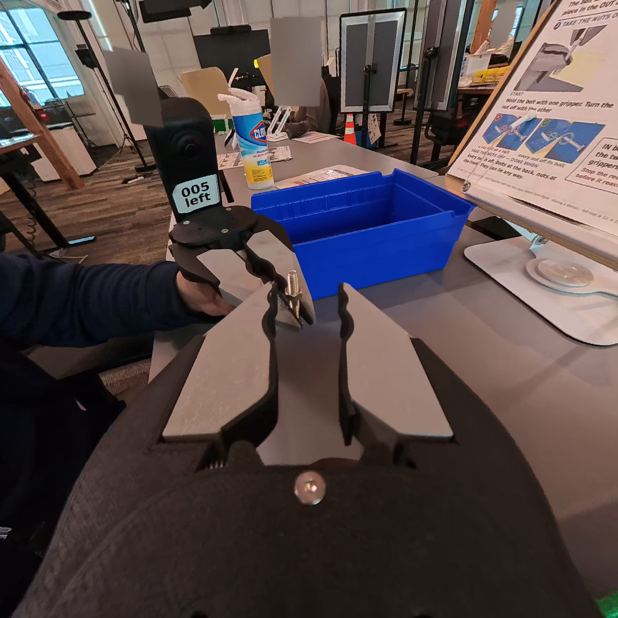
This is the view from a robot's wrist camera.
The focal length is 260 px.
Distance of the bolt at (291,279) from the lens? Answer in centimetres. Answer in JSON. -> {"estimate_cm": 15.7}
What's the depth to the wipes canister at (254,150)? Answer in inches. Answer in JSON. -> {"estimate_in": 28.9}
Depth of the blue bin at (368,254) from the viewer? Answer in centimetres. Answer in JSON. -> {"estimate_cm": 34.7}
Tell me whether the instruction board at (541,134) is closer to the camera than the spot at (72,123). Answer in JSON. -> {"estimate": true}
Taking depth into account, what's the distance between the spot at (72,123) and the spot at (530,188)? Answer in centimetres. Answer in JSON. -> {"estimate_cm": 676.1}
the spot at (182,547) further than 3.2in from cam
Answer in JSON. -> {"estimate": false}
